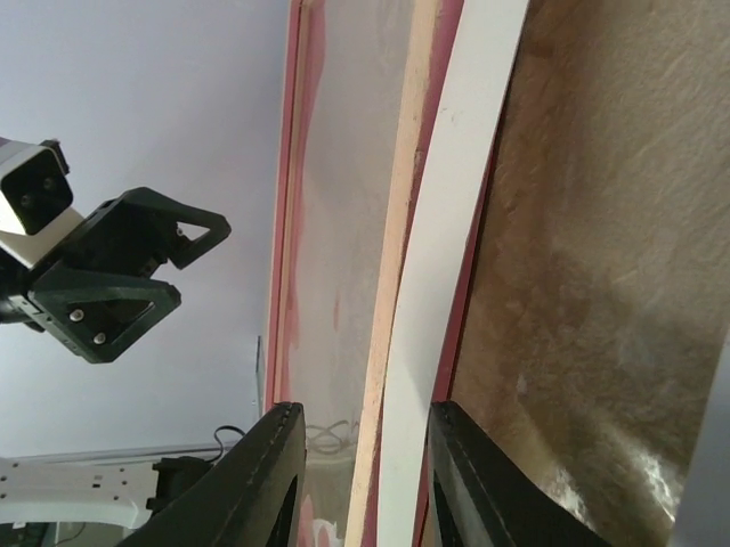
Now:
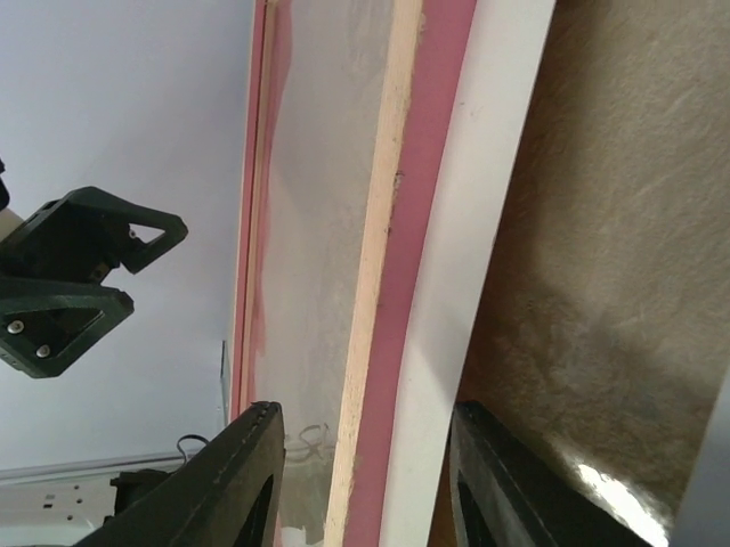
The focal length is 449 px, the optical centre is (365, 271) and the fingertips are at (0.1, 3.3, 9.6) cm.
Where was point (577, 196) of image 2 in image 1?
[583, 163]
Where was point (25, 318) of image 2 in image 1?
[85, 307]
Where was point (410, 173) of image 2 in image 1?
[427, 149]
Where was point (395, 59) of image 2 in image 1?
[415, 45]
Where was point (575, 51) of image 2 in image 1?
[582, 27]
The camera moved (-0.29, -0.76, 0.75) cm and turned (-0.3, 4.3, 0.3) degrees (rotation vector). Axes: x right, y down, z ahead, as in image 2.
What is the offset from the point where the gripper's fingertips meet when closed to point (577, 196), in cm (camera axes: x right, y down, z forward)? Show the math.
Same point in image 1: (583, 163)
Lens distortion: small
Without the rotation = (583, 163) rotated by (0.3, -4.3, -0.3) degrees = (542, 163)
Parallax in x = 542 - 577 = -35 px
Pixels from centre = 542 - 365 = 177 px
Depth = (focal length × move right - pixels from centre × move ahead) / parallax = (449 × (-0.29) - 177 × 0.75) / (-35) = (-130.21 - 132.75) / (-35) = -262.96 / (-35) = 7.5 cm
Right of the camera = (x - centre x) × depth / focal length = (577 - 365) × 7.5 / 449 = 3.5 cm
Down from the camera = (y - centre y) × depth / focal length = (196 - 271) × 7.5 / 449 = -1.3 cm
From the fingertips = (right, down, depth) - fingertips = (3.5, -1.3, 7.5) - (0.1, 3.3, 9.6) = (3.4, -4.6, -2.1) cm
Between the fingers? no
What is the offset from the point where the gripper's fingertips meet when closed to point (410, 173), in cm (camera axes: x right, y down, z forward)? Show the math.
Same point in image 1: (427, 149)
Lens distortion: small
Without the rotation = (427, 149) rotated by (0.3, -4.3, -0.3) degrees = (392, 147)
Parallax in y = 147 - 173 = -26 px
Pixels from centre = 147 - 271 = -124 px
Depth = (focal length × move down - pixels from centre × move ahead) / parallax = (449 × (-0.76) - (-124) × 0.75) / (-26) = (-341.24 - (-93)) / (-26) = -248.24 / (-26) = 9.5 cm
Right of the camera = (x - centre x) × depth / focal length = (410 - 365) × 9.5 / 449 = 1.0 cm
Down from the camera = (y - centre y) × depth / focal length = (173 - 271) × 9.5 / 449 = -2.1 cm
From the fingertips = (right, down, depth) - fingertips = (1.0, -2.1, 9.5) - (0.1, 3.3, 9.6) = (0.9, -5.4, -0.1) cm
Between the fingers? no
